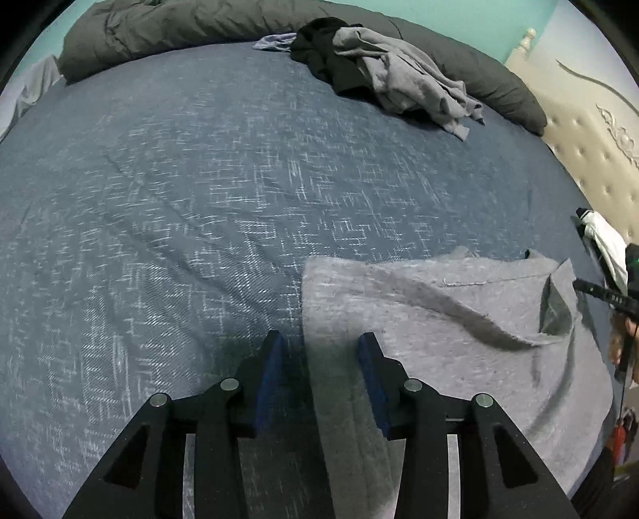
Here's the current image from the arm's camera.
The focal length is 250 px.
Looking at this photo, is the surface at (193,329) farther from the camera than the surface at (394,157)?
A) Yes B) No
B)
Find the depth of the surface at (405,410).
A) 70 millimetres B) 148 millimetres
A)
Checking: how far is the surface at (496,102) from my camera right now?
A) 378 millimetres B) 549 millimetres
B)
